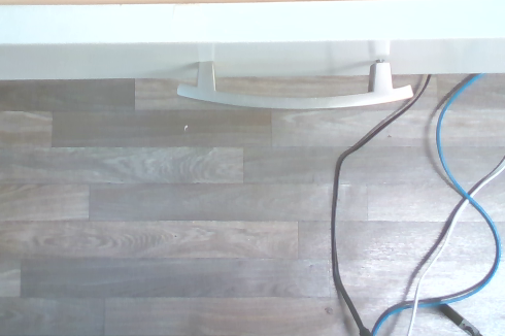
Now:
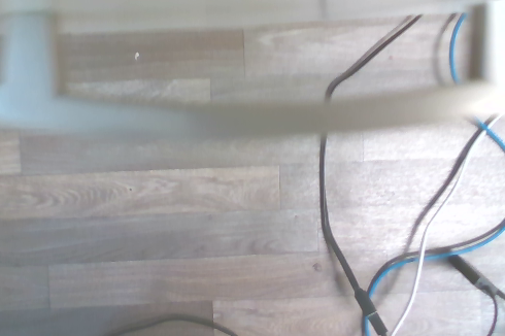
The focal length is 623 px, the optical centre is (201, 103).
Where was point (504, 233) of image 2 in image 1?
[486, 287]
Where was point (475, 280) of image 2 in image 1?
[459, 322]
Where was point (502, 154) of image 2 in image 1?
[483, 219]
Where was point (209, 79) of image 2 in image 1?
[242, 148]
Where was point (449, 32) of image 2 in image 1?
[436, 118]
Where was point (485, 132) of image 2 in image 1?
[468, 201]
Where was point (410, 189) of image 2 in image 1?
[407, 246]
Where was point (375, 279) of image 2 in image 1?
[378, 323]
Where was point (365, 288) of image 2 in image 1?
[369, 328]
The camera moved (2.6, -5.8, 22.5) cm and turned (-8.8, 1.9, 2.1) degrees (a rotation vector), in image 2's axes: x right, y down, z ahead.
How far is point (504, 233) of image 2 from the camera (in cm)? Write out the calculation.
In image 1: (486, 287)
Lens distortion: small
Corrected for the turn = (486, 287) rotated by (8.8, -1.9, -2.1) degrees = (458, 175)
Shift in y = 175 - 233 = -58 px
Pixels from centre = 175 - 103 = 72 px
Depth = (focal length · move down - pixels from centre · move ahead) / shift = (623 · (-5.8) - 72 · 22.5) / (-58) = (-3613.4 - 1620) / (-58) = -5233.4 / (-58) = 90.2 cm
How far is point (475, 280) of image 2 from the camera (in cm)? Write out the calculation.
In image 1: (459, 322)
Lens distortion: small
Corrected for the turn = (459, 322) rotated by (8.8, -1.9, -2.1) degrees = (431, 209)
Shift in y = 209 - 280 = -71 px
Pixels from centre = 209 - 103 = 106 px
Depth = (focal length · move down - pixels from centre · move ahead) / shift = (623 · (-5.8) - 106 · 22.5) / (-71) = (-3613.4 - 2385) / (-71) = -5998.4 / (-71) = 84.5 cm
